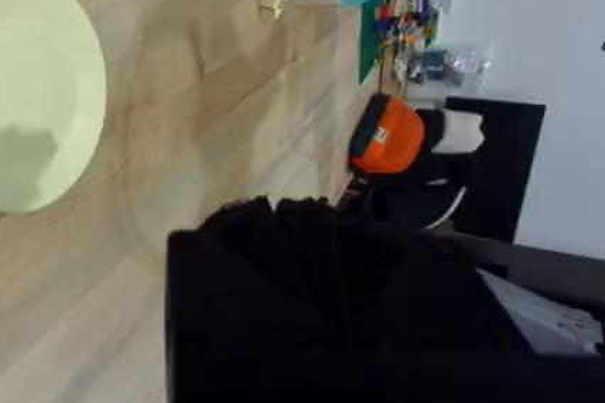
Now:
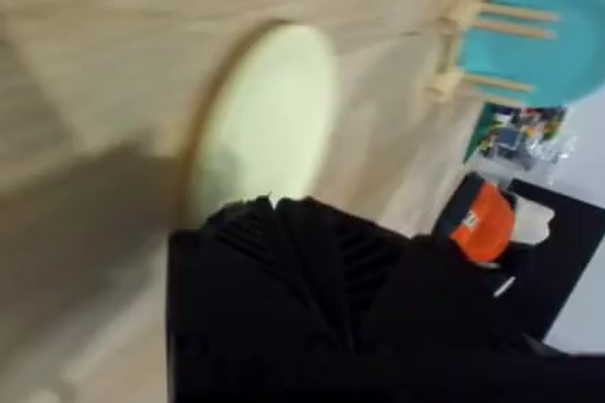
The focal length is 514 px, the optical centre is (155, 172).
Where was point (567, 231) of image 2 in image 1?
[502, 132]
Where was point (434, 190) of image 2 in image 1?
[329, 111]
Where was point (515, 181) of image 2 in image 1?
[449, 99]
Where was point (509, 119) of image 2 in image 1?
[392, 32]
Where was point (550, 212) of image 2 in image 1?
[478, 118]
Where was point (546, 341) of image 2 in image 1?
[515, 241]
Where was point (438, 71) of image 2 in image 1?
out of view
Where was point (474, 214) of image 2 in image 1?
[383, 128]
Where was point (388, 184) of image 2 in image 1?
[248, 105]
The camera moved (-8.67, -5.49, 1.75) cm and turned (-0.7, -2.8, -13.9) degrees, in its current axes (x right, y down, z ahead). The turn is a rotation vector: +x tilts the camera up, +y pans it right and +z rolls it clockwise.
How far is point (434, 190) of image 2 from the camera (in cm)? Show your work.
Match in image 1: (329, 111)
Lens distortion: small
Without the rotation = (329, 111) rotated by (0.7, 2.8, 13.9) degrees = (368, 151)
Parallax in x = 368 - 434 = -66 px
Pixels from centre = 368 - 155 = 213 px
Depth = (focal length * move right - pixels from centre * move ahead) / parallax = (514 * (-8.67) - 213 * 1.75) / (-66) = (-4456.38 - 372.75) / (-66) = -4829.13 / (-66) = 73.2 cm
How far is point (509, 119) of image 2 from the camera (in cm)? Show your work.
Match in image 1: (392, 32)
Lens distortion: small
Without the rotation = (392, 32) rotated by (0.7, 2.8, 13.9) degrees = (452, 88)
Parallax in x = 452 - 509 = -57 px
Pixels from centre = 452 - 155 = 297 px
Depth = (focal length * move right - pixels from centre * move ahead) / parallax = (514 * (-8.67) - 297 * 1.75) / (-57) = (-4456.38 - 519.75) / (-57) = -4976.13 / (-57) = 87.3 cm
